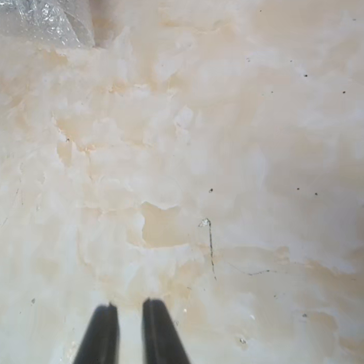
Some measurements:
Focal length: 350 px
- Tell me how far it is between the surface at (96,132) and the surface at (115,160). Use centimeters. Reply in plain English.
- approx 3.6 centimetres
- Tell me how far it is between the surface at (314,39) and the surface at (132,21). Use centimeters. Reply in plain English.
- approx 17.1 centimetres
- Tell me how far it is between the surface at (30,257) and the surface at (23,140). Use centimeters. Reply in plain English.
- approx 11.2 centimetres
